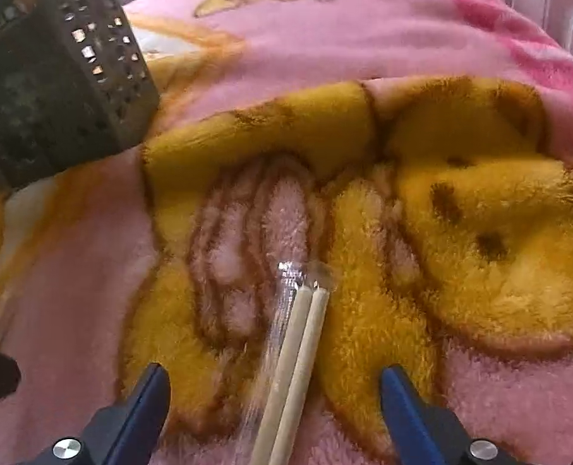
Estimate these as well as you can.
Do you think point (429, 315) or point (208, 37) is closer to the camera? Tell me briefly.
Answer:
Point (429, 315) is in front.
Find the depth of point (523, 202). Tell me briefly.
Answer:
134 millimetres from the camera.
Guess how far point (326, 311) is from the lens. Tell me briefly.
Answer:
Close to 127 millimetres.
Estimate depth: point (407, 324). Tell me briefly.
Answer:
Looks like 118 millimetres.
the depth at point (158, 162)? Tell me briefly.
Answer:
Somewhere near 184 millimetres.
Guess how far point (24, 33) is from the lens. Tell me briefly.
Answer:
Maybe 141 millimetres.
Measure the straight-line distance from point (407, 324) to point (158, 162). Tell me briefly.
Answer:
Close to 138 millimetres.
